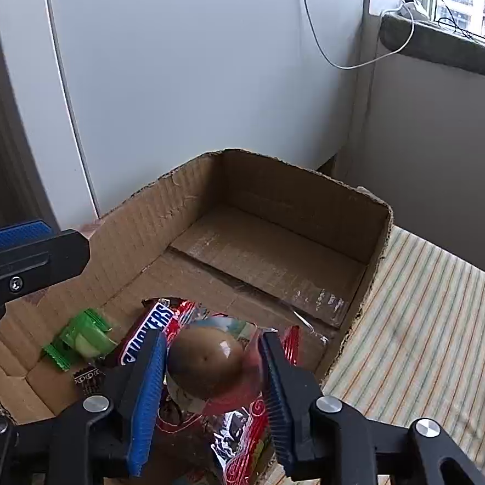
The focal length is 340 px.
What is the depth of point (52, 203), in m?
0.23
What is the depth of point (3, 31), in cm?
14.0
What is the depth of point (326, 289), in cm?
24.4
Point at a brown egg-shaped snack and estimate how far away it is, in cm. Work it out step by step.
Position in the image: (204, 359)
Edges: (171, 345), (238, 378)
Span in pixels = √((238 − 171)² + (378 − 345)²) = 75 px
Physical span ≈ 2.4 cm
Depth = focal length × physical span / span in pixels = 340 × 2.4 / 75 = 10.9 cm
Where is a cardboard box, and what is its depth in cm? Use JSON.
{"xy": [259, 238], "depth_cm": 28.7}
